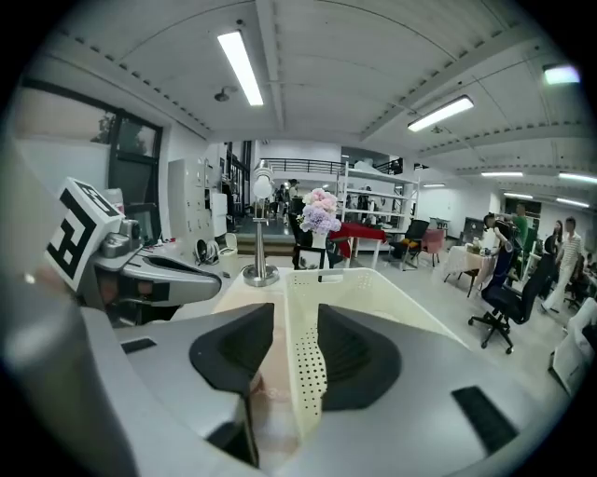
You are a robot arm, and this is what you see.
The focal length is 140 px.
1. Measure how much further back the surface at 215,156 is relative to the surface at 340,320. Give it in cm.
The surface at 215,156 sits 321 cm further back.
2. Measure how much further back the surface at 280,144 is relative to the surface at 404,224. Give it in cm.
The surface at 280,144 sits 123 cm further back.
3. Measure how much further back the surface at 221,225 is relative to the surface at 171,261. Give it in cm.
The surface at 221,225 sits 306 cm further back.
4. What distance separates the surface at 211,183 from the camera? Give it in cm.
Estimated at 265 cm.
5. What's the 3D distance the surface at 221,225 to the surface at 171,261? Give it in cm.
Straight line: 353 cm.
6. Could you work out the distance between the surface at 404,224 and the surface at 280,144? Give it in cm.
Estimated: 451 cm.
